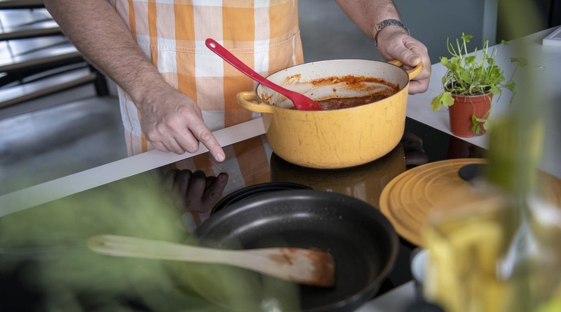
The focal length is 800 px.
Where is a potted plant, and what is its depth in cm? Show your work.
Location: (472, 85)
Edge pixels: (460, 135), (487, 39)
Span in the image = sqrt((487 - 460)^2 + (135 - 39)^2) = 100 px
True span: about 17.6 cm
Depth = focal length * true span / span in the image = 800 * 17.6 / 100 = 140.8 cm
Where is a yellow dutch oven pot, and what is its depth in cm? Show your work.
Location: (334, 124)
Edge pixels: (243, 107), (406, 105)
Span in the image = sqrt((406 - 243)^2 + (107 - 105)^2) = 163 px
True span: about 26.6 cm
Depth = focal length * true span / span in the image = 800 * 26.6 / 163 = 130.6 cm
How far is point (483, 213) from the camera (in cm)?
69.8
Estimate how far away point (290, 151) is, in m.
1.317
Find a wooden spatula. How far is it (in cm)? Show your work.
Location: (247, 259)
Edge pixels: (88, 243), (333, 269)
Span in the image = sqrt((333 - 88)^2 + (269 - 243)^2) = 246 px
True span: about 31.8 cm
Depth = focal length * true span / span in the image = 800 * 31.8 / 246 = 103.4 cm
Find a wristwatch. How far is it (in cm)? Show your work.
Location: (388, 24)
Edge pixels: (376, 30), (402, 24)
Span in the image = sqrt((402 - 376)^2 + (30 - 24)^2) = 27 px
True span: about 5.7 cm
Depth = focal length * true span / span in the image = 800 * 5.7 / 27 = 168.9 cm
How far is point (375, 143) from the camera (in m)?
1.294
